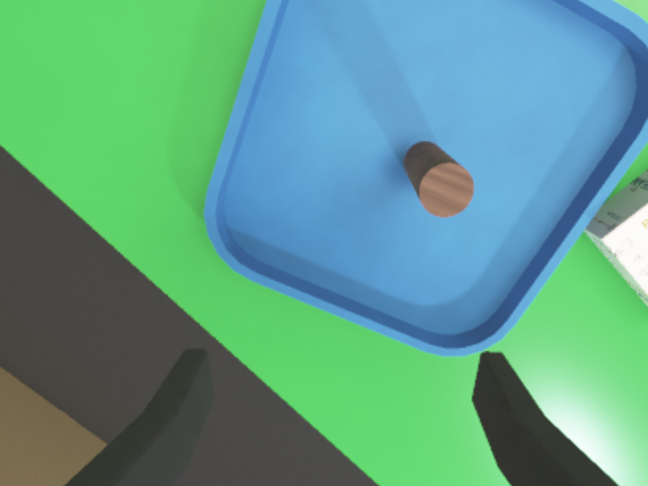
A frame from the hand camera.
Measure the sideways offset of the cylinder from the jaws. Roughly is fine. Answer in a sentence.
The off-center distance of the cylinder from the gripper centerline is 0.04m to the right.

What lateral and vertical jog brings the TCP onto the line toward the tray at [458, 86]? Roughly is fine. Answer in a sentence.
The gripper is lined up with the tray once it moves 0.07m to the right and 0.06m up.

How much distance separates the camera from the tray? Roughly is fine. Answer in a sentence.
From where the picture was taken, the tray is about 0.26m away.

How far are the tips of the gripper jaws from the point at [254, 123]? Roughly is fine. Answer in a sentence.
Measured at the fingertips, my distance to the point at [254, 123] is 0.21m.

